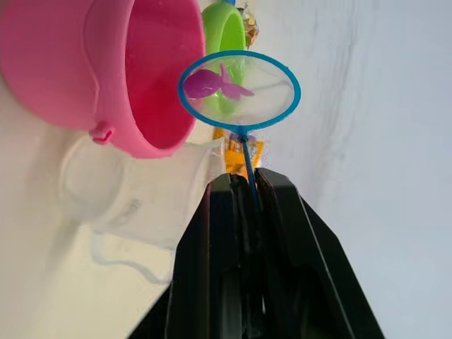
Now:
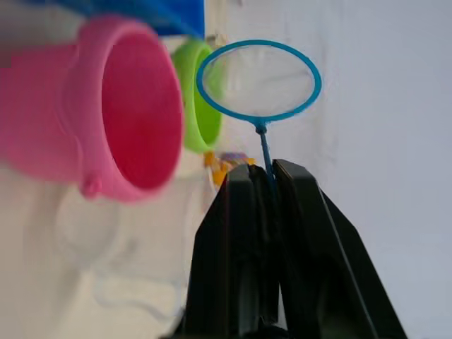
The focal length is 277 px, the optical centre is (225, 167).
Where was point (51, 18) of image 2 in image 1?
out of view
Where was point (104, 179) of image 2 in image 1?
moved
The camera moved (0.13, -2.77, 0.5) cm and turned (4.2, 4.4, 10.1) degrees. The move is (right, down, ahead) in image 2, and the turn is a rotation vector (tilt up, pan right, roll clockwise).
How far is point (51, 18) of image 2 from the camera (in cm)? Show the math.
Same point in image 1: out of view, so can't triangulate
Depth by eye ≈ 19.7 cm
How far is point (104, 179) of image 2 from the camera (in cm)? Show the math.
Same point in image 1: it moved, so can't triangulate
Depth by eye ≈ 13.6 cm
